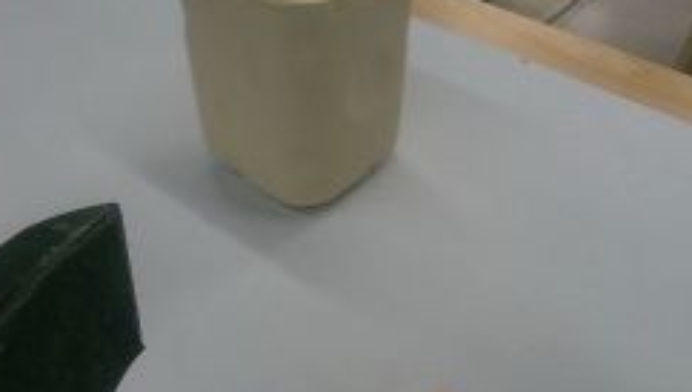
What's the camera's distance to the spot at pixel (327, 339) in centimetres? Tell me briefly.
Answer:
About 25.1cm.
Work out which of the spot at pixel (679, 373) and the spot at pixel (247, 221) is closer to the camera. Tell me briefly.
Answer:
That's the spot at pixel (679, 373).
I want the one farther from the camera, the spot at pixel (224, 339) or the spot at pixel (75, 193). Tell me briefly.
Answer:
The spot at pixel (75, 193).
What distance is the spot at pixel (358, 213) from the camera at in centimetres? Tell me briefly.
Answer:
The depth is 30.6cm.
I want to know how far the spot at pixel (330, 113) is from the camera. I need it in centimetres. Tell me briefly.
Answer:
The spot at pixel (330, 113) sits about 26.6cm away.
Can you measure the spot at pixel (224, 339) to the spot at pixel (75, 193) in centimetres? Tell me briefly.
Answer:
Around 11.9cm.
